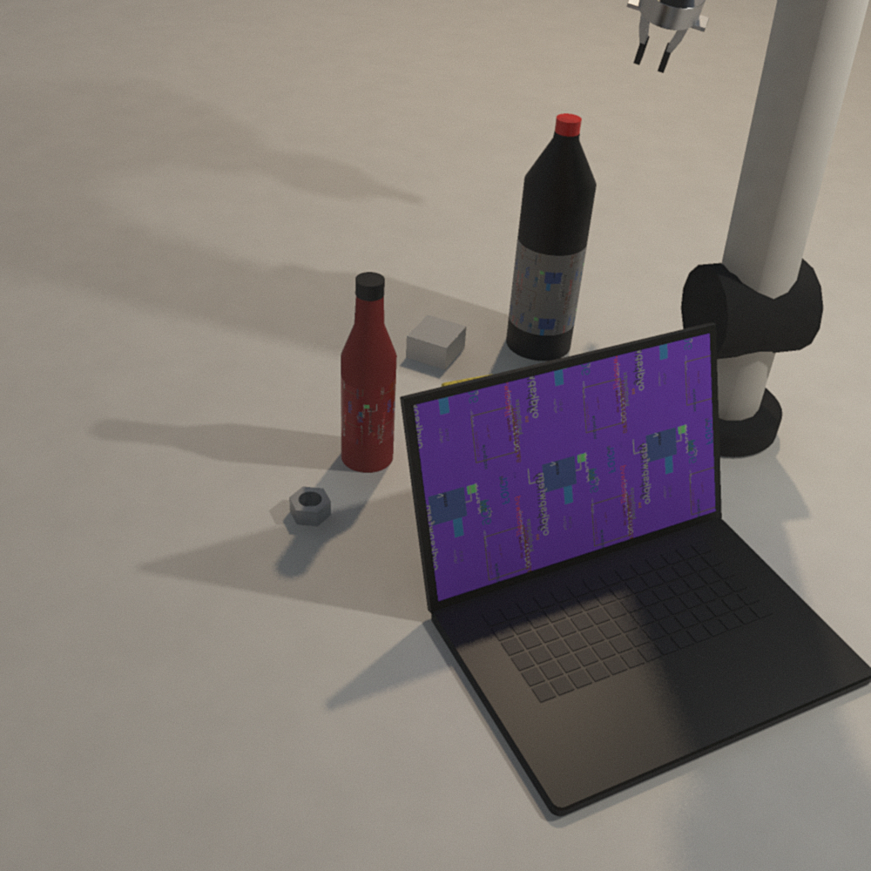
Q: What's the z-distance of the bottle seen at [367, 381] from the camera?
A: 1079 millimetres
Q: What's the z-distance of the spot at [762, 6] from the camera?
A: 2768 millimetres
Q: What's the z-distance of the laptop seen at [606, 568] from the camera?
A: 1041 millimetres
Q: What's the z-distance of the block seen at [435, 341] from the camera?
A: 1315 millimetres
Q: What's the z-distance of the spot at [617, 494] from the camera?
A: 1043 millimetres
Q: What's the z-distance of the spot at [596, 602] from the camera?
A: 1002 millimetres
